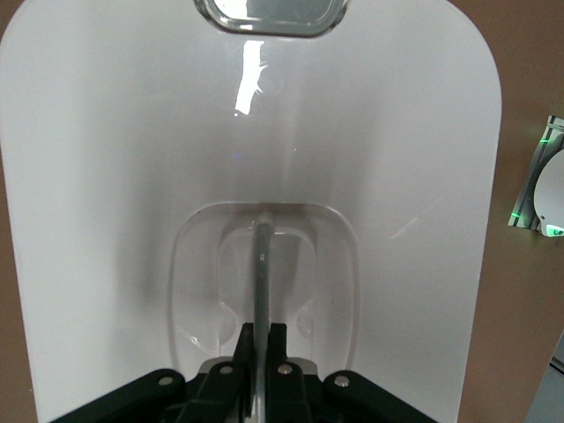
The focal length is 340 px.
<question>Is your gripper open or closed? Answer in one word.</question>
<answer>Closed</answer>
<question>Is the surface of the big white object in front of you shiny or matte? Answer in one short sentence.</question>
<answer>The white surface is shiny.</answer>
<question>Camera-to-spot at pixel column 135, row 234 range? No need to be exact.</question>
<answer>0.18 m</answer>
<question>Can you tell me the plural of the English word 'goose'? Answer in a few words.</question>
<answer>The plural is 'geese'.</answer>
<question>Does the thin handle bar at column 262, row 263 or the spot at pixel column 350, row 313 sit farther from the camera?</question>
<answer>the spot at pixel column 350, row 313</answer>
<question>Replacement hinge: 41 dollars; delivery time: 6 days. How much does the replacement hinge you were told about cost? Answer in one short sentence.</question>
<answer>The replacement hinge costs 41 dollars.</answer>
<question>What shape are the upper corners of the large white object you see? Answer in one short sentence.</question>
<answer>Its upper corners are rounded.</answer>
